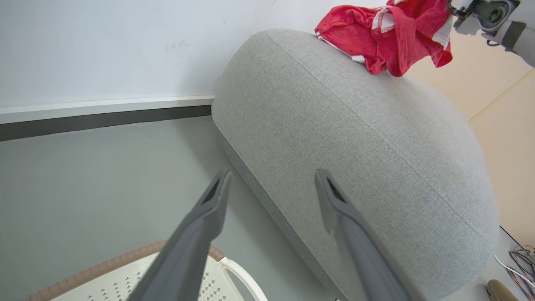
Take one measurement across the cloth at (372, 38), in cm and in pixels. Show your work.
True size ~ 21.2 cm
Endpoints: (319, 38), (449, 38)
Size in the image = 449 - 319 = 130 px
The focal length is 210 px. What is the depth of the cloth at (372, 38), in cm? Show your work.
Distance = focal length * true size / size in the image = 210 * 21.2 / 130 = 34.2 cm
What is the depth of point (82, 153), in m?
0.386
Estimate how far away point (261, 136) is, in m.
0.375
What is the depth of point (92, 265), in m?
0.288
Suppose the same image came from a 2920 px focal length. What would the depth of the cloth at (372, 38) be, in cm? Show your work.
Distance = focal length * true size / size in the image = 2920 * 21.2 / 130 = 476.2 cm
